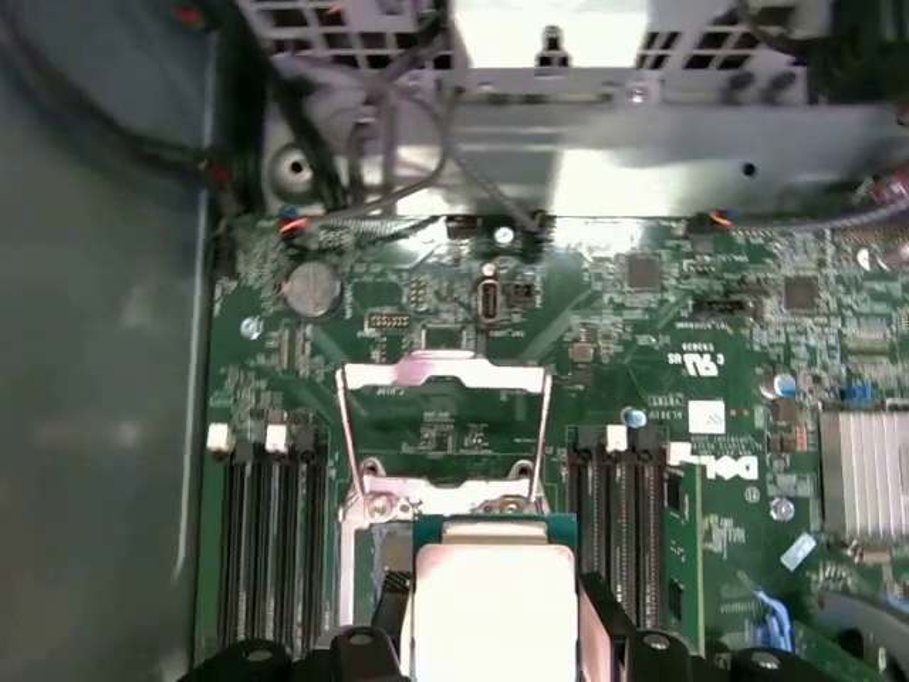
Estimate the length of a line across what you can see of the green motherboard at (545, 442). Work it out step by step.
True size ≈ 21.7 cm
Opposite edges: (209, 430), (822, 452)
Apparent size = √((822 − 209)² + (452 − 430)²) = 613 px
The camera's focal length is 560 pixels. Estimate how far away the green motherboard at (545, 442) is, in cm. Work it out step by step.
Distance from the camera = focal length × true size ÷ apparent size = 560 × 21.7 ÷ 613 = 19.8 cm
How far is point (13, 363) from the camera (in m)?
0.124
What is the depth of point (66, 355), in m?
0.140
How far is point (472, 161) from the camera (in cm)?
22.8
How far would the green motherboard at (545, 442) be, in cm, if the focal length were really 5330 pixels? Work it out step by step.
Distance from the camera = focal length × true size ÷ apparent size = 5330 × 21.7 ÷ 613 = 188.7 cm
